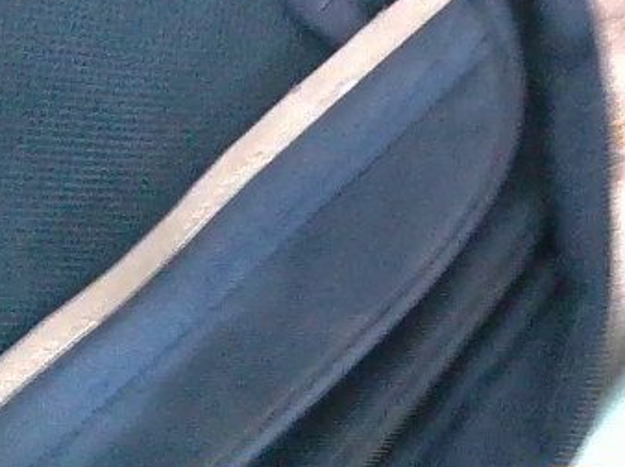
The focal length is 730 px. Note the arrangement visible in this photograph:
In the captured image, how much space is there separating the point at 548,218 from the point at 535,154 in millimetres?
21

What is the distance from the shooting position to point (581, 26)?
0.698 ft

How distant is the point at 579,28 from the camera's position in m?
0.213

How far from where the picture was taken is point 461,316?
0.217m

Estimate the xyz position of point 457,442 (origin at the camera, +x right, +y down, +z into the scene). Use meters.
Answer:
(0.046, 0.066, 0.224)

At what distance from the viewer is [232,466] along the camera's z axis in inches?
7.63

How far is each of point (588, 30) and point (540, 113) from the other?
2.8 cm

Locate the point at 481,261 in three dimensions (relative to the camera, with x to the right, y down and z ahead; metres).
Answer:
(0.052, 0.009, 0.220)

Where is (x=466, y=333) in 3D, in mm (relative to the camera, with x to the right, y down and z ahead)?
(47, 30, 218)

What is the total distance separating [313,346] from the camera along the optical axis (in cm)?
19.6

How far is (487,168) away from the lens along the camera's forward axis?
0.678 feet

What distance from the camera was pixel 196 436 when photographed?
19.0 cm

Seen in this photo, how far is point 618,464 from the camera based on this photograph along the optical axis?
22.0cm

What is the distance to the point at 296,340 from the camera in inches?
7.65
